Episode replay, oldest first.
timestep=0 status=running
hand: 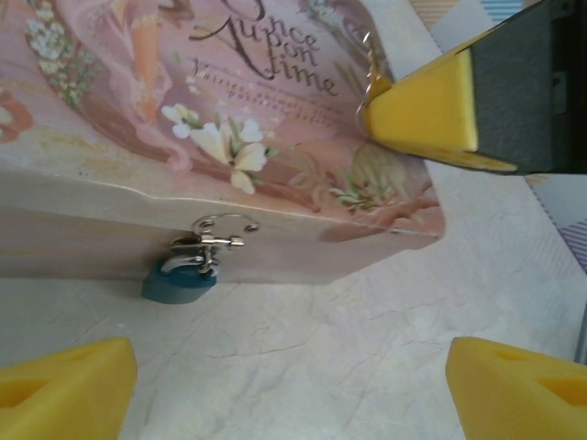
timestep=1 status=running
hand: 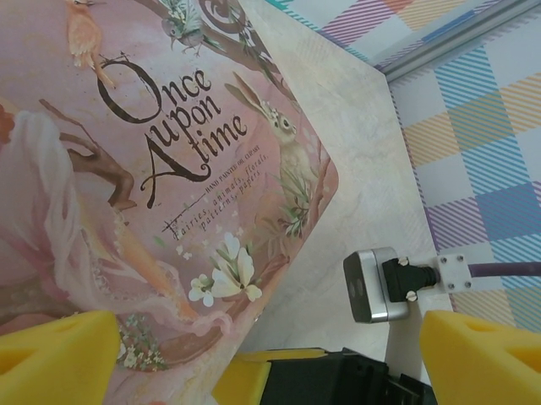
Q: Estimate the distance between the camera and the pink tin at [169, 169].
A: 137 mm
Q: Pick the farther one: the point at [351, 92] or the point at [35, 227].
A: The point at [351, 92]
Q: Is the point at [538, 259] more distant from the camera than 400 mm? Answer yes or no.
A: Yes
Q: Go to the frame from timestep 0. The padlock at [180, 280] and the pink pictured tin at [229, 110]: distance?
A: 66 mm
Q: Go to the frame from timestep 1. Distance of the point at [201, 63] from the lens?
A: 165 mm
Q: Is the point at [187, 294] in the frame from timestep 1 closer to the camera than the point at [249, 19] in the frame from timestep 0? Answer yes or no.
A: Yes
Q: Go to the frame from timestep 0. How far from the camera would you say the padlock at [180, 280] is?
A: 138 mm
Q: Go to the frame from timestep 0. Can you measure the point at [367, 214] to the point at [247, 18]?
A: 100 mm
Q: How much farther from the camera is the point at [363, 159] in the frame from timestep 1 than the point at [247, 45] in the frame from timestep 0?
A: 335 mm
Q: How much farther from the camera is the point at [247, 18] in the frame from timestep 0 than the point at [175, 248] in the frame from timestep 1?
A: 25 mm
